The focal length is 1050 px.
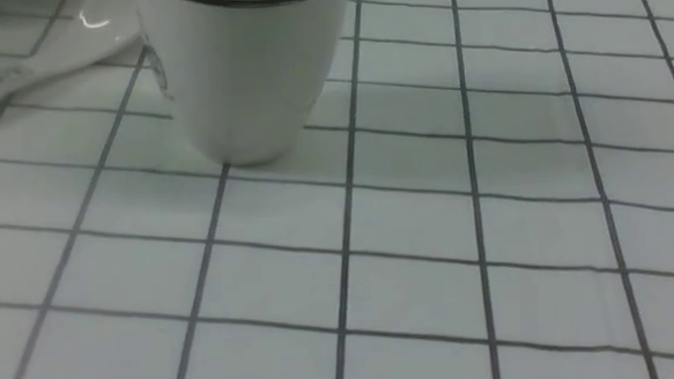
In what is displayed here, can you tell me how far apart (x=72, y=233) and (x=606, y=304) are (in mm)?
182

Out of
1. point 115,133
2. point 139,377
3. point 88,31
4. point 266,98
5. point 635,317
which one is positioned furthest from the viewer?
point 88,31

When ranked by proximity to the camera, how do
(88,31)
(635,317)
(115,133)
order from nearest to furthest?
1. (635,317)
2. (115,133)
3. (88,31)

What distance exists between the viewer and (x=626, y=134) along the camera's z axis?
0.43 meters

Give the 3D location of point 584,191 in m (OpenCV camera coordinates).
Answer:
(0.093, 0.001, 0.397)

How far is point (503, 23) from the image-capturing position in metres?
0.51

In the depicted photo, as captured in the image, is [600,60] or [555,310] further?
[600,60]

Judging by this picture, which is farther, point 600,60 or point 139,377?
point 600,60

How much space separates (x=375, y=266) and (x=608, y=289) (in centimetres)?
7.8

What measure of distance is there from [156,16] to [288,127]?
0.07 meters

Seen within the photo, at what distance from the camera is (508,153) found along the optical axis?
417mm

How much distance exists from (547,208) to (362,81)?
0.11 meters

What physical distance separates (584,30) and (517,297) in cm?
20.4

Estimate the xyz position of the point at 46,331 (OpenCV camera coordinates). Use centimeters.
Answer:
(-9.0, 4.4, 32.2)

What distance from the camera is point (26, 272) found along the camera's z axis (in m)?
0.34

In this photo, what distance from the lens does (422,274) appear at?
1.157 feet

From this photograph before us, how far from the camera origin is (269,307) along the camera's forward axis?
33.6 centimetres

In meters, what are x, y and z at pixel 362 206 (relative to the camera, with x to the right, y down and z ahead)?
(0.009, 0.006, 0.382)

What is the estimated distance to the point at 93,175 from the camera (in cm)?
39.1

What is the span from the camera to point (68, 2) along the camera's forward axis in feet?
1.65

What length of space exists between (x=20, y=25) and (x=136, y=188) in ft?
0.47

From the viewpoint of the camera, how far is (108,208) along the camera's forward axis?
0.38 metres

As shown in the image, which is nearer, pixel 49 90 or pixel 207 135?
pixel 207 135
